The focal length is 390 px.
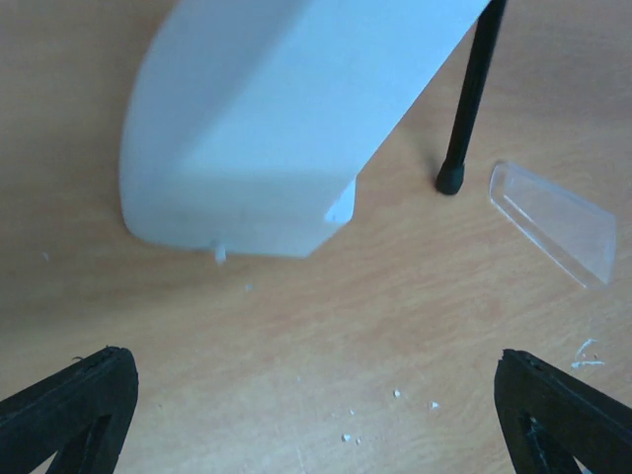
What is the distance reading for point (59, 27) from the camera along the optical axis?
0.671 ft

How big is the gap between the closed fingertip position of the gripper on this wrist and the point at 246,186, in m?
0.07

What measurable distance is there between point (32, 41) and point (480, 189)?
311 millimetres

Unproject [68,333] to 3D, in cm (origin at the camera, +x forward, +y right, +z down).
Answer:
(18.0, -11.5, 4.7)

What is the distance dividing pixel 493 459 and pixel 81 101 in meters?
0.34

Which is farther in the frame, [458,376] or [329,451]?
[458,376]

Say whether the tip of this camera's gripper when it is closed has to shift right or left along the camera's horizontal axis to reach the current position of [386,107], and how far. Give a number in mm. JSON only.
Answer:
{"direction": "right", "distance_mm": 20}

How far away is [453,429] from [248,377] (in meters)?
0.15

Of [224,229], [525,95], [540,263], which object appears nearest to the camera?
[224,229]

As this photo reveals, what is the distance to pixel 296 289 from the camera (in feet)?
0.76

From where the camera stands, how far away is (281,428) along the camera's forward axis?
0.21m

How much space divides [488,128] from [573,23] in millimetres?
222

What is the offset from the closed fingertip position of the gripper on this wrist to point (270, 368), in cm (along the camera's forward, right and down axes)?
(12.1, -2.5, 4.2)

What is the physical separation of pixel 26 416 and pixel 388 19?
0.333ft

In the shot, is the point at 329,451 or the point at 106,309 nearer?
the point at 106,309

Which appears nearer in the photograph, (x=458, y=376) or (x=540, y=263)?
(x=458, y=376)

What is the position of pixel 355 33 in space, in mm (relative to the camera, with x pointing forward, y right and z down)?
(88, 10, -46)

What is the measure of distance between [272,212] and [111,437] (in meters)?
0.10

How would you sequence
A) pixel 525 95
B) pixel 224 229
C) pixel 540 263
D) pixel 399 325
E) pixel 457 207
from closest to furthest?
pixel 224 229, pixel 399 325, pixel 457 207, pixel 540 263, pixel 525 95

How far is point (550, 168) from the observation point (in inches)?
14.15

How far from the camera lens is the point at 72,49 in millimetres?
205

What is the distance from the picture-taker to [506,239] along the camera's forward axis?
0.32 m

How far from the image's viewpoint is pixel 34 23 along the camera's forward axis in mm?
200

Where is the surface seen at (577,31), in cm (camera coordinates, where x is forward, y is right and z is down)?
(42.9, 29.6, -22.7)

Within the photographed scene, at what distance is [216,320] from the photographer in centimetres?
21.0

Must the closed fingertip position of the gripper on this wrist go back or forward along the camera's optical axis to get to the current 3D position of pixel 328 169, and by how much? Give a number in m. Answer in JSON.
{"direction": "forward", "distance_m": 0.038}

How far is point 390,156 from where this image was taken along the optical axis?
0.924 feet
